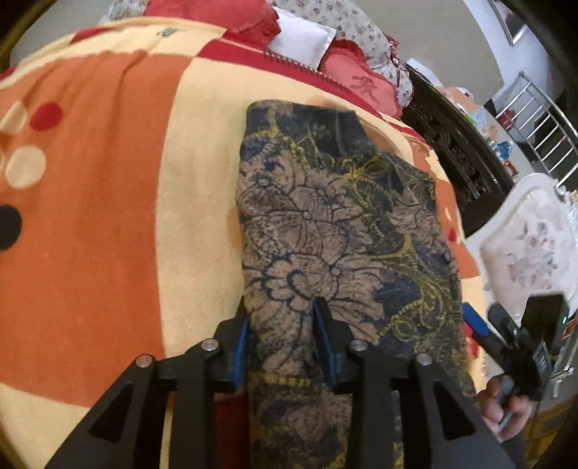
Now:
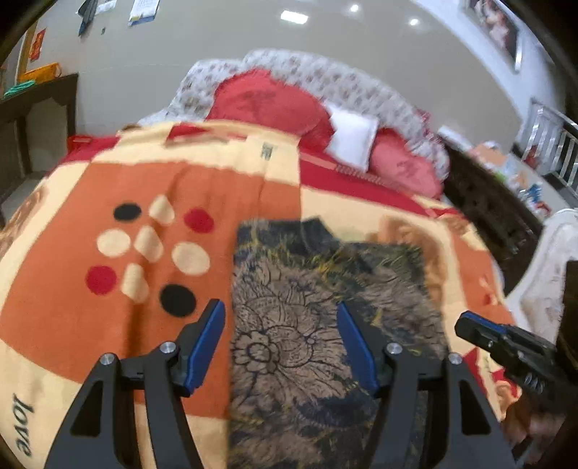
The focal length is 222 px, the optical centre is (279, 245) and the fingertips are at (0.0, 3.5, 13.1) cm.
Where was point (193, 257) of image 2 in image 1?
[26, 165]
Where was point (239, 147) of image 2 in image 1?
[134, 31]
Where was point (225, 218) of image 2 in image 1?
[77, 105]
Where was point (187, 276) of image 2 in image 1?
[15, 191]
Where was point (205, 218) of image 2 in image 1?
[54, 111]
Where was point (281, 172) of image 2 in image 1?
[176, 46]
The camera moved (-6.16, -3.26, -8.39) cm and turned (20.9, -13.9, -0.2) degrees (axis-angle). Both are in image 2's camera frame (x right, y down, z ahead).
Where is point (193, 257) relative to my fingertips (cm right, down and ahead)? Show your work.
Same point in image 1: (26, 165)
Lens distortion: too large to triangulate
Depth by eye ≈ 19.4 cm
Right of the camera ≈ -8.0 cm
Down from the camera ≈ 1.1 cm
From the fingertips = (right, down, depth) - fingertips = (-8.0, 1.1, 19.4) - (0.0, 3.5, 13.1) = (-8.0, -2.4, 6.3) cm
Between the fingers? no
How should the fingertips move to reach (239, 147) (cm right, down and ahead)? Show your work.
Same point in image 1: (134, 31)
Lens distortion: too large to triangulate
Depth by eye ≈ 31.2 cm
Right of the camera ≈ -6.1 cm
Down from the camera ≈ -15.1 cm
From the fingertips = (right, down, depth) - fingertips = (-6.1, -15.1, 31.2) - (0.0, 3.5, 13.1) = (-6.1, -18.6, 18.1) cm
Between the fingers? no
